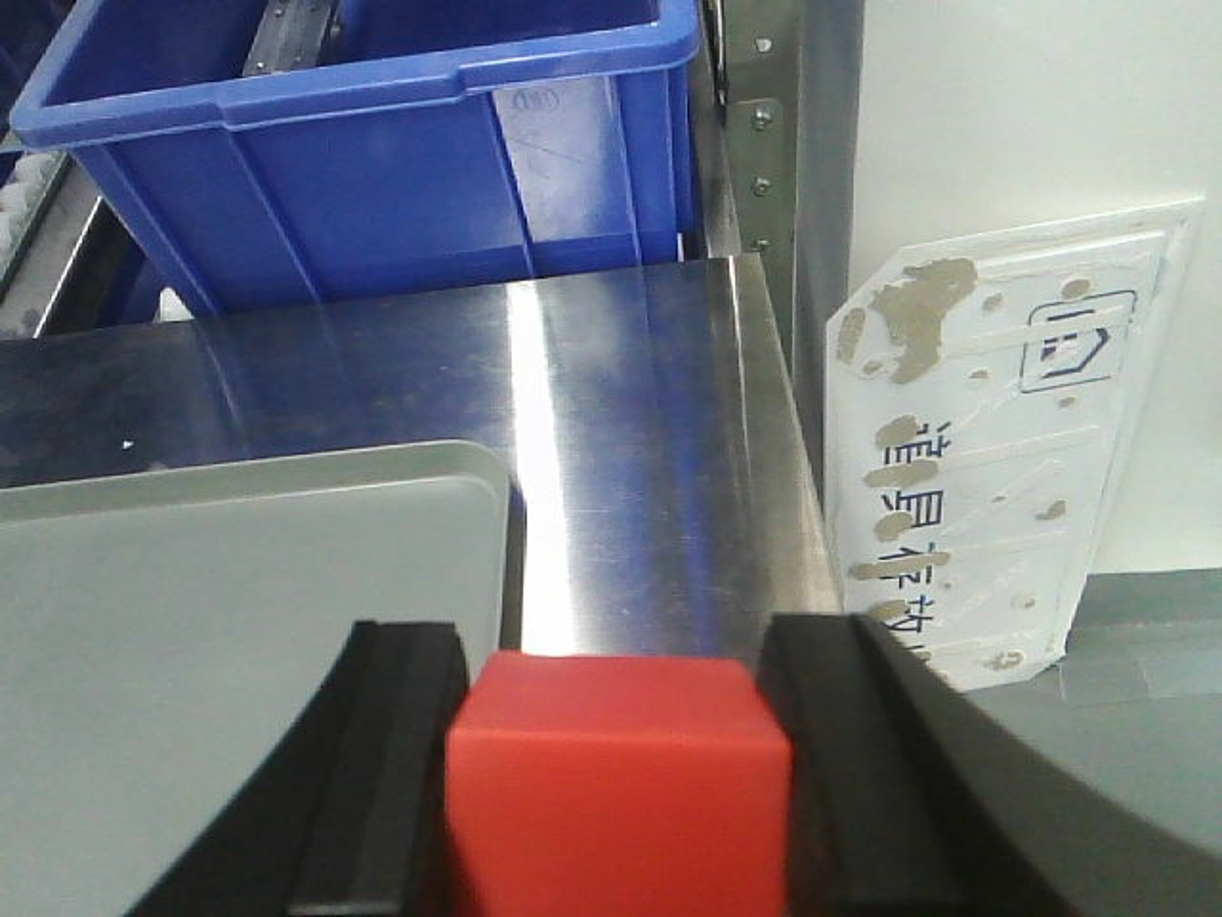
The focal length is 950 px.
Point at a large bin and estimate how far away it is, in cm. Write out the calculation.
Position in the image: (482, 142)
Edge pixels: (77, 156), (690, 156)
Span in pixels = 690 − 77 = 613 px
Real span ≈ 32.3 cm
Distance from the camera = focal length × real span / span in pixels = 950 × 32.3 / 613 = 50.1 cm
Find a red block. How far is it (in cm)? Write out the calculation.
Position in the image: (617, 788)
Edge pixels: (447, 785), (789, 785)
Span in pixels = 789 − 447 = 342 px
Real span ≈ 3.2 cm
Distance from the camera = focal length × real span / span in pixels = 950 × 3.2 / 342 = 8.9 cm
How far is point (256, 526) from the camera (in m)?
0.45
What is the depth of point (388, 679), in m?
0.10
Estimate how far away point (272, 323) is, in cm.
56.7
